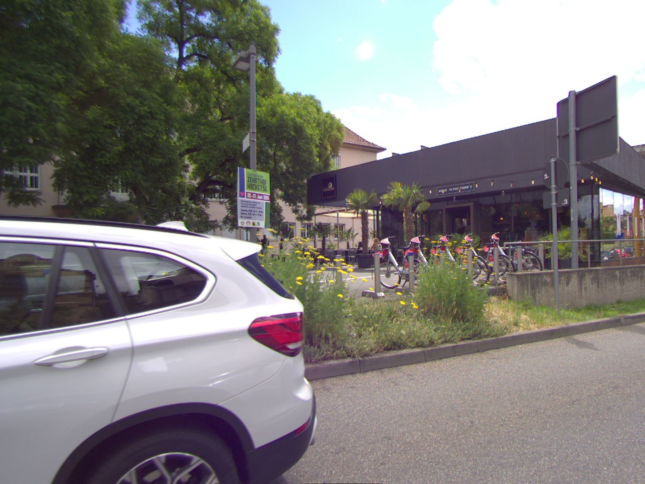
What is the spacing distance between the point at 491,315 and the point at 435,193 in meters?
12.6

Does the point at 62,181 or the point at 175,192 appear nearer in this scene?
the point at 62,181

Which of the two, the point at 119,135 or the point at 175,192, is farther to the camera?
the point at 175,192

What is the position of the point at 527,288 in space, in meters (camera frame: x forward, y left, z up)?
(8.24, -4.40, -0.95)

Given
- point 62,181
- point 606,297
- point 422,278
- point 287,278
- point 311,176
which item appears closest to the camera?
point 287,278

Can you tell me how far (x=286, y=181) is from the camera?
17.3 meters

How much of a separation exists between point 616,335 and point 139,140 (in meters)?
12.4

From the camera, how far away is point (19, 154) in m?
9.78

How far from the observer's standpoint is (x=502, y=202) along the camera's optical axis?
20.7 metres

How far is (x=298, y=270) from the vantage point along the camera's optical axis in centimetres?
228

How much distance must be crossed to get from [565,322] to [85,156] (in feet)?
40.4

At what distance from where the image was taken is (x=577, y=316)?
724 centimetres

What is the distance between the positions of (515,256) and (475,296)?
12.0 ft

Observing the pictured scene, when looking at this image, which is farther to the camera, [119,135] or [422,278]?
[119,135]

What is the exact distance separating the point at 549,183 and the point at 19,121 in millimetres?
11742

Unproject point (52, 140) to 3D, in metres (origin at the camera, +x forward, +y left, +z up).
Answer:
(10.27, 6.66, 2.42)

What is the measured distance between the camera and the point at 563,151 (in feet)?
34.1

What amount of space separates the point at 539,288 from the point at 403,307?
393 cm

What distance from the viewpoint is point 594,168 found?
12471mm

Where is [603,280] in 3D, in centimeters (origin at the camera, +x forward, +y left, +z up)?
(954, -704, -92)

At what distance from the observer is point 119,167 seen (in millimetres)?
11839

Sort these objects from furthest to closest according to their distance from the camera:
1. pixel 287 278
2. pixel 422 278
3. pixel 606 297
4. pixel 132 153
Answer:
pixel 132 153, pixel 606 297, pixel 422 278, pixel 287 278

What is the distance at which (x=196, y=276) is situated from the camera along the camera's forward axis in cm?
195
